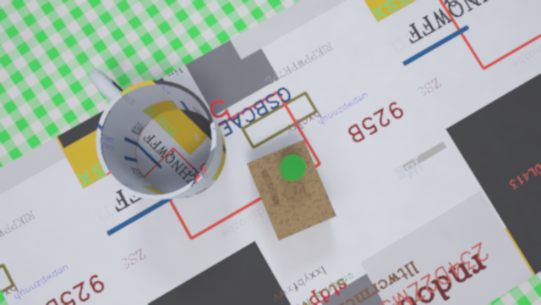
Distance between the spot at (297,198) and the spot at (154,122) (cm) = 14 centimeters
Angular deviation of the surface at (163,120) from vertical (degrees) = 90 degrees
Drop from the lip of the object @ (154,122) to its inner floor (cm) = 8 centimeters
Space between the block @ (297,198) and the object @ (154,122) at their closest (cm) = 2 centimeters
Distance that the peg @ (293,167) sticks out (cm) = 2 centimeters
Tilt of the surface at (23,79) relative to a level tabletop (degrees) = 0 degrees
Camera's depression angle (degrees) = 84 degrees
